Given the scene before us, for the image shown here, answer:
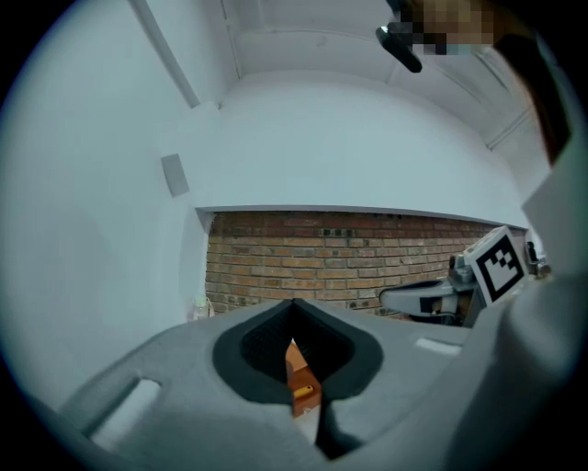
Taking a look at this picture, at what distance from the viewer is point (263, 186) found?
69.8 cm

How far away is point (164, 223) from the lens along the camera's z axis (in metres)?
0.613

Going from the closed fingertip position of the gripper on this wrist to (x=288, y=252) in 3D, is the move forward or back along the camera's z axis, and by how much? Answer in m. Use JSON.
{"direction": "forward", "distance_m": 0.669}

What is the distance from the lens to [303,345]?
0.089 meters

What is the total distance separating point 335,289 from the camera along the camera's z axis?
725mm

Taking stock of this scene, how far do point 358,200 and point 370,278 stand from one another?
1.484 ft

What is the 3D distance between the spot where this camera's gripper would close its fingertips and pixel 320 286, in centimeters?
68.1

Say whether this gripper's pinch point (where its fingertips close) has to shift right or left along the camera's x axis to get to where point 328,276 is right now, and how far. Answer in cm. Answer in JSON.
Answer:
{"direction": "right", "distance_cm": 18.3}

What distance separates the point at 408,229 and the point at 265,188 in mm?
942

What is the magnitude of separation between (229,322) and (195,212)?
33.58 inches

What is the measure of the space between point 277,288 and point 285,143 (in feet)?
2.768

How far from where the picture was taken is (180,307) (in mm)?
548

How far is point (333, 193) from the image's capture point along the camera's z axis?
26.64 inches

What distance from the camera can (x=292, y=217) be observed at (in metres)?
0.821

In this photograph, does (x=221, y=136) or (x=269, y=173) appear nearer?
(x=269, y=173)

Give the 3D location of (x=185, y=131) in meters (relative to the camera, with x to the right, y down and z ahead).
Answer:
(-0.617, -0.578, 0.558)

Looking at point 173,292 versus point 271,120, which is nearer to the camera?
point 173,292

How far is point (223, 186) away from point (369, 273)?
972 millimetres

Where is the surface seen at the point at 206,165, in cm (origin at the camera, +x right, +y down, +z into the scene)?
(-55.7, -43.1, 74.5)

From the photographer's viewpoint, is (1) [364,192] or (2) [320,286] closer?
(1) [364,192]

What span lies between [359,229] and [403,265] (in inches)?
14.94

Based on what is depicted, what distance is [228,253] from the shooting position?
79.0cm

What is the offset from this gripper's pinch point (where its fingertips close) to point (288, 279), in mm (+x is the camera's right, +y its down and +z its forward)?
(-37, 204, 638)

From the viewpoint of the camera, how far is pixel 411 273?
721 millimetres

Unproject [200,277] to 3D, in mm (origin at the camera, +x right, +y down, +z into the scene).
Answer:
(-567, 270, 731)
